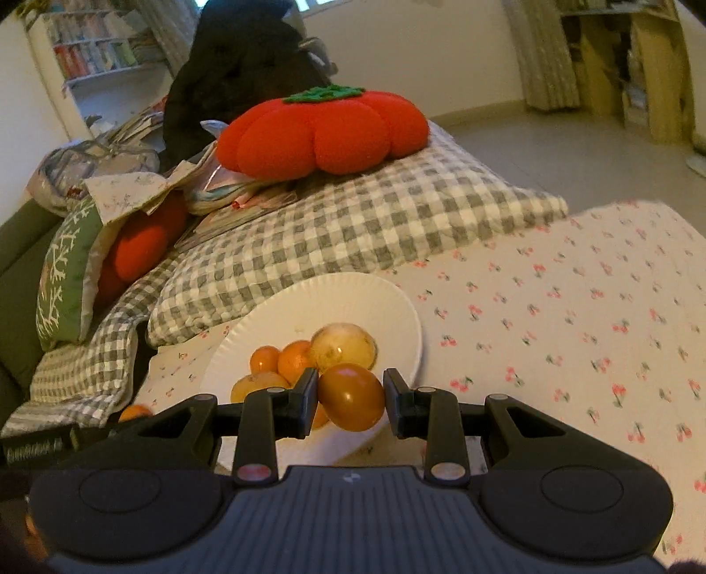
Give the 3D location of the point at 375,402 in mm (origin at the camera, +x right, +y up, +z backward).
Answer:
(10, -41, -129)

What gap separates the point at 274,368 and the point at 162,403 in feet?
0.68

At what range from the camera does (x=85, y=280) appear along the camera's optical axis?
437mm

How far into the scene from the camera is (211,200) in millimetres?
587

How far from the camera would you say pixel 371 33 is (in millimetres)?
1585

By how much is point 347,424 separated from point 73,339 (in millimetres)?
557

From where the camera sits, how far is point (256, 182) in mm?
568

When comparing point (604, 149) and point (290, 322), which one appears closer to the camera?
point (290, 322)

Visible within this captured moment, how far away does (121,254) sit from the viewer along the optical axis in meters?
0.52

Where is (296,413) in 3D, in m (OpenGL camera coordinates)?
(-0.017, -0.036, -0.099)

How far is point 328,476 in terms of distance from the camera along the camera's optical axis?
2.20 inches

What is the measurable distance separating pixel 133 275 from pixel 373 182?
0.49m

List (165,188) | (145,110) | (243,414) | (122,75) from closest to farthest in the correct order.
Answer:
(243,414)
(165,188)
(145,110)
(122,75)

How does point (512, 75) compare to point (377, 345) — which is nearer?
point (377, 345)

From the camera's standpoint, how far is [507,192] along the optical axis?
1.128 feet

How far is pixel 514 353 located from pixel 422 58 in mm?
2170

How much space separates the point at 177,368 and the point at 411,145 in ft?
1.54

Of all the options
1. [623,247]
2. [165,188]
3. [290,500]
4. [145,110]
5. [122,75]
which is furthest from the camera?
[122,75]

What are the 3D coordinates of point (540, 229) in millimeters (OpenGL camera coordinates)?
(217, 80, -325)

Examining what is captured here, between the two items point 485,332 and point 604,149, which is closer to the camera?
point 485,332

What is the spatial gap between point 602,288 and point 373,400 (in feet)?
0.85

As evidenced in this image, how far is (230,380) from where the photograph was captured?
0.979 ft

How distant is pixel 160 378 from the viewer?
0.40m
